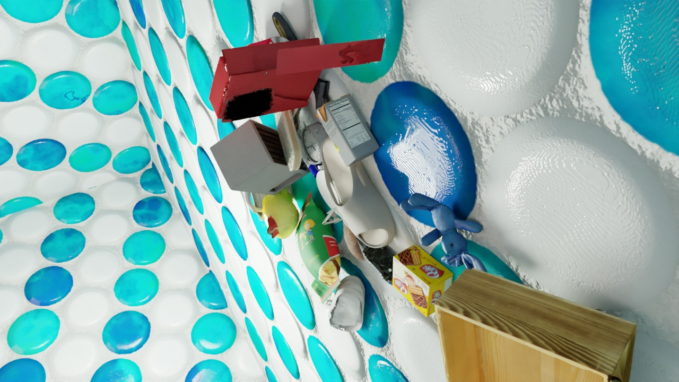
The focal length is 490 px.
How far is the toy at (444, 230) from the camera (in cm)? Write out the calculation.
Edges: (401, 201), (486, 270)
Real size ≈ 18.3 cm
Size in the image = √((486 - 401)² + (270 - 201)²) = 109 px
Distance from the camera = focal length · real size / size in the image = 490 · 18.3 / 109 = 82.3 cm
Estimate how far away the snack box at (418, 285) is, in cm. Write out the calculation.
Edges: (394, 255), (439, 298)
Real size ≈ 11.8 cm
Size in the image = √((439 - 394)² + (298 - 255)²) = 62 px
Distance from the camera = focal length · real size / size in the image = 490 · 11.8 / 62 = 93.3 cm
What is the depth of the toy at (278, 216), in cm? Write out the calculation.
Edges: (270, 194), (284, 239)
Real size ≈ 12.8 cm
Size in the image = √((284 - 270)² + (239 - 194)²) = 47 px
Distance from the camera = focal length · real size / size in the image = 490 · 12.8 / 47 = 133.4 cm
